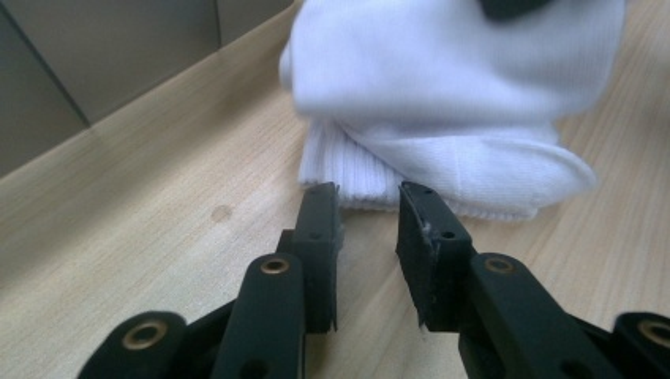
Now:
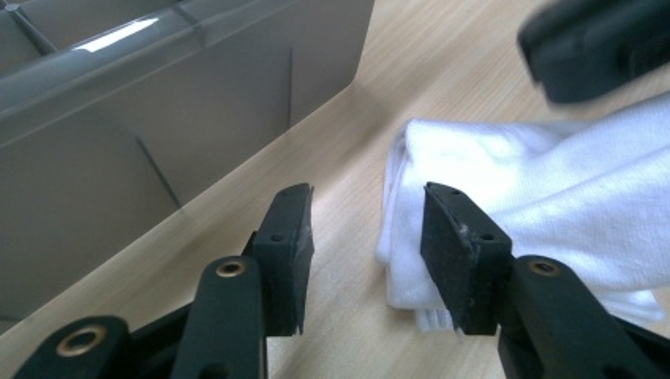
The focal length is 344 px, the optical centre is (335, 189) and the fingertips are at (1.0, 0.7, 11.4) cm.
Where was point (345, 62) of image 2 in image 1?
out of view
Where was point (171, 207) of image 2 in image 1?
[74, 119]
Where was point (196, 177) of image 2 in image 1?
[105, 86]
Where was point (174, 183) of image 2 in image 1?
[73, 90]
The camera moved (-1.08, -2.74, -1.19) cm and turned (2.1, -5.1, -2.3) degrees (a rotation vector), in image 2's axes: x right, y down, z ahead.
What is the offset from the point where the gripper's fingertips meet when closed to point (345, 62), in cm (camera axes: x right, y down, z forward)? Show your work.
In image 1: out of view, so can't triangulate
Estimated depth ≈ 15.8 cm
Right of the camera = (x - centre x) · depth / focal length = (345 - 335) · 15.8 / 344 = 0.5 cm
Down from the camera = (y - centre y) · depth / focal length = (62 - 189) · 15.8 / 344 = -5.8 cm
From the fingertips = (right, down, depth) - fingertips = (0.5, -5.8, 15.8) - (1.0, 0.7, 11.4) = (-0.5, -6.5, 4.4) cm
Would closing now pinch that exact spot? no
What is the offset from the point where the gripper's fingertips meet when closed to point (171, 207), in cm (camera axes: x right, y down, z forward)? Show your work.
In image 1: (74, 119)
Lens distortion: small
With the camera's turn undone = (74, 119) rotated by (-2.1, 5.1, 2.3) degrees = (123, 127)
Parallax in y = 127 - 207 = -80 px
Pixels from centre = 127 - 189 = -62 px
Depth = (focal length · move down - pixels from centre · move ahead) / parallax = (344 · (-2.74) - (-62) · (-1.19)) / (-80) = (-942.56 - 73.78) / (-80) = -1016.34 / (-80) = 12.7 cm
Right of the camera = (x - centre x) · depth / focal length = (171 - 335) · 12.7 / 344 = -6.1 cm
Down from the camera = (y - centre y) · depth / focal length = (207 - 189) · 12.7 / 344 = 0.7 cm
From the fingertips = (right, down, depth) - fingertips = (-6.1, 0.7, 12.7) - (1.0, 0.7, 11.4) = (-7.1, 0.0, 1.3) cm
Would closing now pinch that exact spot? no
